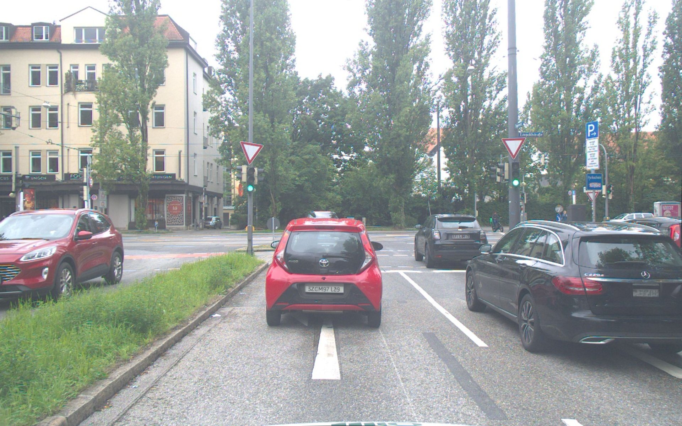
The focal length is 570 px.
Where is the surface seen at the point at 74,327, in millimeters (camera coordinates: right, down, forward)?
(-2949, 1217, 6208)

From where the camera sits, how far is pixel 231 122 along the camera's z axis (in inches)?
2284

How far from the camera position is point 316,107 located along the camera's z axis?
6862 cm

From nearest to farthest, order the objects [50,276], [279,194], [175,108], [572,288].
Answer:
1. [572,288]
2. [50,276]
3. [279,194]
4. [175,108]

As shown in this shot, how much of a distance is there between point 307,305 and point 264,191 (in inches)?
1988

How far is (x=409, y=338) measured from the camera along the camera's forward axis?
23.7 feet

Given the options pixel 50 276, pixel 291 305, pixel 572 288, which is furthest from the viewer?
pixel 50 276

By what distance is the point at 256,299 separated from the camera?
10.3 meters

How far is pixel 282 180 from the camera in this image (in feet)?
167

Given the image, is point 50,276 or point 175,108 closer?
point 50,276

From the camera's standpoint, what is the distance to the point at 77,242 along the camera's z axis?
10.9 m

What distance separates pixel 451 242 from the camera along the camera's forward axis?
52.3 ft

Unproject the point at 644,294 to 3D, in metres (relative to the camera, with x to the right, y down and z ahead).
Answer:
(2.95, 0.80, 5.68)

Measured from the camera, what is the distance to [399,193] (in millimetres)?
51972

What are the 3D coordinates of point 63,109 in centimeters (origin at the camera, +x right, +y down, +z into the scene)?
(-2873, -965, 5816)

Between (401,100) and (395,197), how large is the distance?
835 centimetres

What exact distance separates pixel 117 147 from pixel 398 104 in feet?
78.3

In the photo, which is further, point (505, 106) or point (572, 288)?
point (505, 106)

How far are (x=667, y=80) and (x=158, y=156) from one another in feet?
174

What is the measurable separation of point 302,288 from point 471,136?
5359 centimetres

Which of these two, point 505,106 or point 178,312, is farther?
point 505,106

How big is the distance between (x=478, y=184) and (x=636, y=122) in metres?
17.0

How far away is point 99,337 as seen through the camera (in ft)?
18.1
